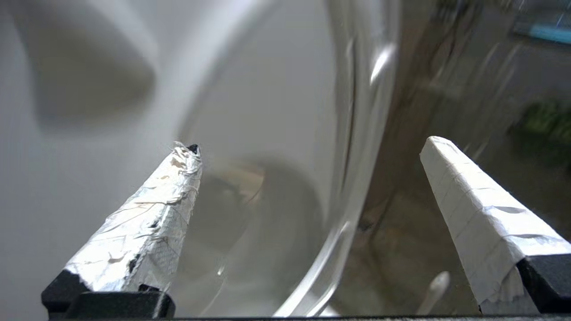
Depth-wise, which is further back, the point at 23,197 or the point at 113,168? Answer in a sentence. The more distant is the point at 113,168.
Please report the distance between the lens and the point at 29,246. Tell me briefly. Around 16.8 centimeters.
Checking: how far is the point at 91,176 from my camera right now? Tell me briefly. Roughly 17.7 centimeters from the viewpoint.
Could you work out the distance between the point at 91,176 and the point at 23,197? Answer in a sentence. That's roughly 3.3 centimeters.
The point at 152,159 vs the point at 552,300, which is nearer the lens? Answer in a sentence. The point at 552,300 sits closer.
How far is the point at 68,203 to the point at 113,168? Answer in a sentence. I get 3.2 centimeters.
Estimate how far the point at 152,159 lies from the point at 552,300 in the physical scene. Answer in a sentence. The distance is about 19.9 centimeters.
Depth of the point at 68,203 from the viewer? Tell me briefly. 17.3 centimeters.
